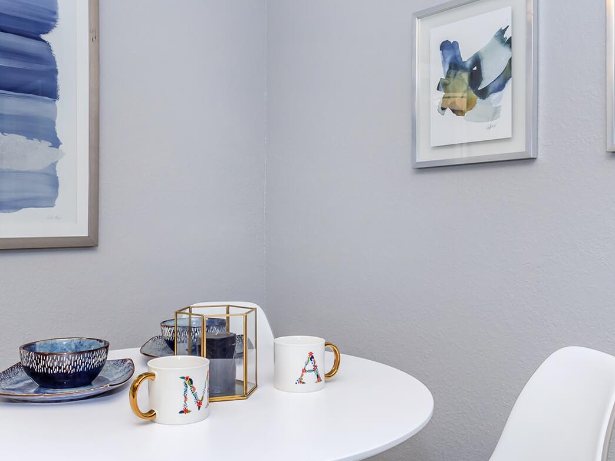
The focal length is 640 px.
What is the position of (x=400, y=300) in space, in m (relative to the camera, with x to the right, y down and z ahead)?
(0.34, 0.26, 2.40)

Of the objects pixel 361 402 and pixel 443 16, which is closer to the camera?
pixel 361 402

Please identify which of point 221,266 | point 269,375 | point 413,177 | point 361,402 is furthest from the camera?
point 221,266

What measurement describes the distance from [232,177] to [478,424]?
143 cm

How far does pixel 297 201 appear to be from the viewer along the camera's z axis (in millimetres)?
2807

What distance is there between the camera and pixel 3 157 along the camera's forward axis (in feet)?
6.98

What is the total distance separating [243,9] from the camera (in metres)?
2.87

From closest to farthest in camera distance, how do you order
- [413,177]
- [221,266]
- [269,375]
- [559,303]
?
[269,375]
[559,303]
[413,177]
[221,266]

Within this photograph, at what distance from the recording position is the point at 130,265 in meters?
2.50

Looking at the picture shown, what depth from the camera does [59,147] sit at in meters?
2.26

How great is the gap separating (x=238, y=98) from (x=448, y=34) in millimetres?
1007

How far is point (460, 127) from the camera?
2.20 meters

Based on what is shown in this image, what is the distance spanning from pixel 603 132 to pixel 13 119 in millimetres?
1866

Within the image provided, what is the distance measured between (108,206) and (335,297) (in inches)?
38.5

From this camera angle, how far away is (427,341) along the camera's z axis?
231cm

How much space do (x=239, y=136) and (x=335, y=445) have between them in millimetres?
2032

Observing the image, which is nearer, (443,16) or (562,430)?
(562,430)

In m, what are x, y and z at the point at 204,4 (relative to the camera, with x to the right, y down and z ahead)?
(-0.45, -0.97, 2.72)

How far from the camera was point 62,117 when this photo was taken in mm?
2270

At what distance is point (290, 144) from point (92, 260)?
99cm

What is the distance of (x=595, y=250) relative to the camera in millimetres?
1878

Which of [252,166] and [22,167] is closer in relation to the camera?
[22,167]

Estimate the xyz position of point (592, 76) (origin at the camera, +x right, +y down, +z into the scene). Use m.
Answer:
(0.81, -0.44, 1.88)
